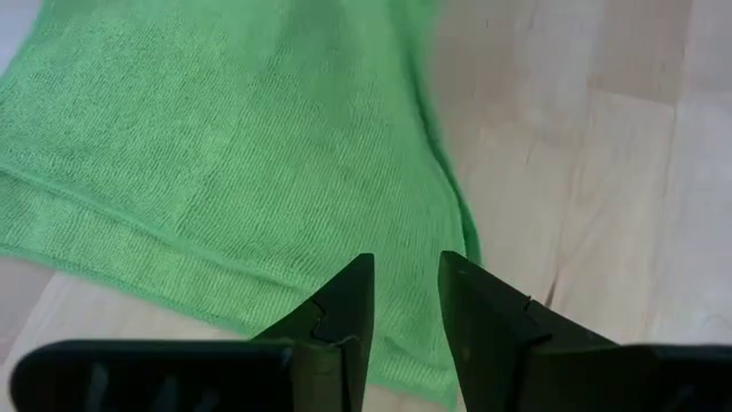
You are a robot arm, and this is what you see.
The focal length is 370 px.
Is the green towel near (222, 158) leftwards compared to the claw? yes
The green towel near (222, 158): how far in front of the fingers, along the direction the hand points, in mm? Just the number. 105
